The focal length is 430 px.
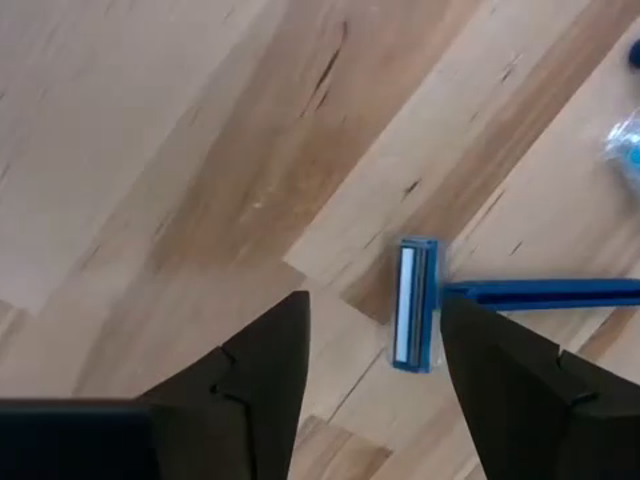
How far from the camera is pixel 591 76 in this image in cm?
13.6

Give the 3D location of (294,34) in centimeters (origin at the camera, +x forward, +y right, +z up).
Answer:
(10.8, -0.6, 5.1)

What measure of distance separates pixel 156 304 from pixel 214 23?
75 mm

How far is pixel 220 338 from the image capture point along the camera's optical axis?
0.131 metres

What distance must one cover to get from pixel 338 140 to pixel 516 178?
6.4 centimetres

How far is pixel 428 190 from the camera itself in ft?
0.438

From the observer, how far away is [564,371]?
64mm

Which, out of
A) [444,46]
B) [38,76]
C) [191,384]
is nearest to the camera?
[191,384]

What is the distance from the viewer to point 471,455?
0.605 feet

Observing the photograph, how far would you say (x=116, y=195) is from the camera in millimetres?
110

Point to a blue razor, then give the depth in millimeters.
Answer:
(416,306), 128 millimeters

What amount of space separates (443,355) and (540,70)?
103 millimetres

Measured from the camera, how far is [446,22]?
11.7cm

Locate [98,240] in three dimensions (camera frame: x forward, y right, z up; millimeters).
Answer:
(112, -57, 0)

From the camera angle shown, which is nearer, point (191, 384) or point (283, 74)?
point (191, 384)

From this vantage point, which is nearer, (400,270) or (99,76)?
(99,76)

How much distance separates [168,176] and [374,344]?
0.086 meters

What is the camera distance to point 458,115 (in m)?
0.128
